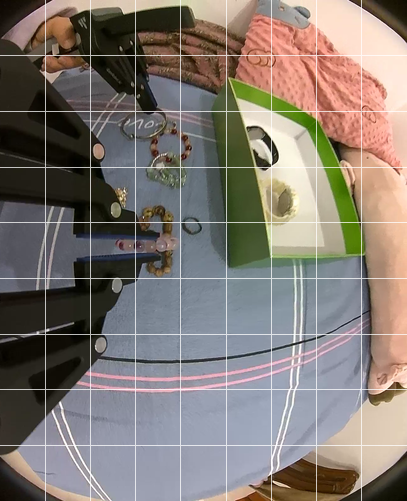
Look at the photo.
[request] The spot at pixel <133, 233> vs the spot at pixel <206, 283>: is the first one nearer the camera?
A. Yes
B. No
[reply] A.
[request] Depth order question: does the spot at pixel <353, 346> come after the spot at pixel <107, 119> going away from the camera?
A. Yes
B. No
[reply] A.
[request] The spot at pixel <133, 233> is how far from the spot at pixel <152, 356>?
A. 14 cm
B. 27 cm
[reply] A.
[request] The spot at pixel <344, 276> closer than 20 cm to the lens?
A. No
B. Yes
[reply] A.
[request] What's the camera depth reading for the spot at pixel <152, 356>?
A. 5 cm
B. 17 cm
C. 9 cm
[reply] B.
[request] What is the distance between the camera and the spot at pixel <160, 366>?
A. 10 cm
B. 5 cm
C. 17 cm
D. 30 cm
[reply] C.
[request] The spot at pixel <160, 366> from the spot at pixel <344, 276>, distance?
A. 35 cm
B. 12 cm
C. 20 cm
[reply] A.
